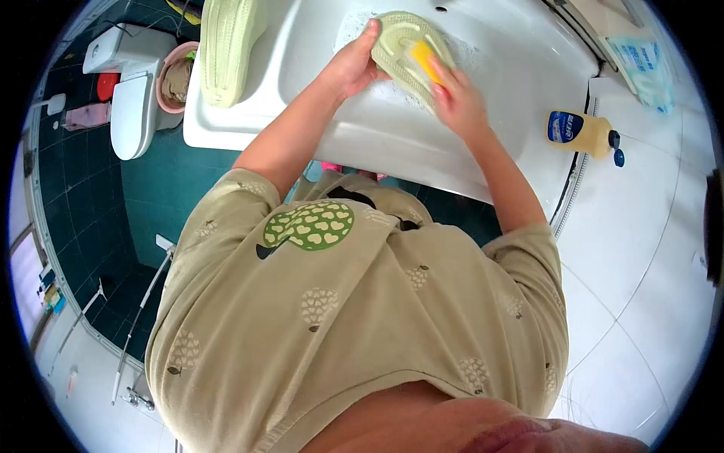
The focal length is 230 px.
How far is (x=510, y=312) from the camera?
0.600 ft

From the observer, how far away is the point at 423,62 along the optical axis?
267 millimetres

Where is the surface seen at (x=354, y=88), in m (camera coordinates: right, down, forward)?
(-0.018, -0.201, 0.291)

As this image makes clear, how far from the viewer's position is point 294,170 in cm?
29.3

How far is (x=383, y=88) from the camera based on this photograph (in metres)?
0.406

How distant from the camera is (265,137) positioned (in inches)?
10.25

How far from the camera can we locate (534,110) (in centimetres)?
35.3

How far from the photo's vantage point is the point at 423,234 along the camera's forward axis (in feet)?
0.857

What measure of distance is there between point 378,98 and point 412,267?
0.349 meters

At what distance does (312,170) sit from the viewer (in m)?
1.254

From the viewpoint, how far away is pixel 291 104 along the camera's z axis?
0.886 ft

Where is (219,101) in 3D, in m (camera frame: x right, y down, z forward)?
(-0.228, -0.194, 0.266)

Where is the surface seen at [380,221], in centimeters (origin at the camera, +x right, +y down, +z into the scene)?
(1.2, -0.6, 21.9)
